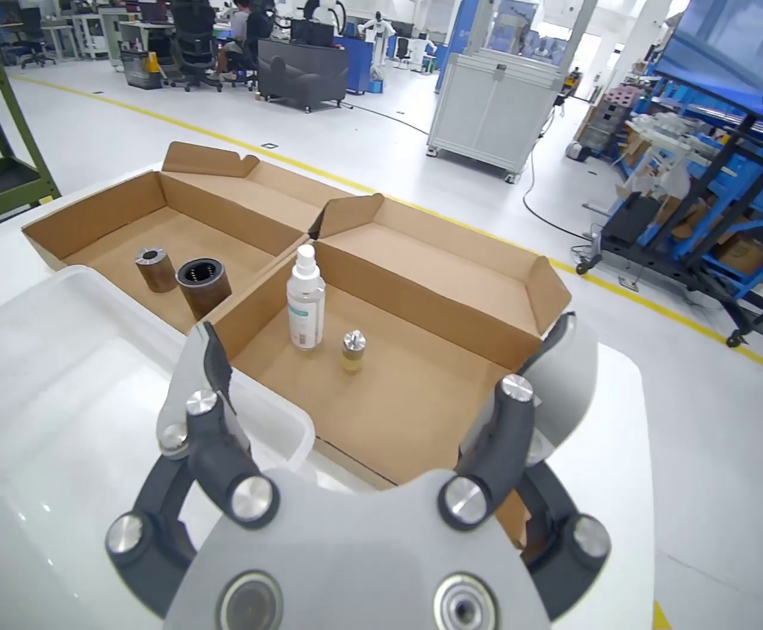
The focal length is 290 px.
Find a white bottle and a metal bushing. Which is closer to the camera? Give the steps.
White bottle: at (306, 287), depth ~ 27.9 cm
Metal bushing: at (210, 287), depth ~ 31.7 cm
Comparison: 27.9 < 31.7
Closer to the camera: white bottle
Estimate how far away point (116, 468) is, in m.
0.244
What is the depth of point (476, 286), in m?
0.414
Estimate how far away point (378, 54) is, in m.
4.005
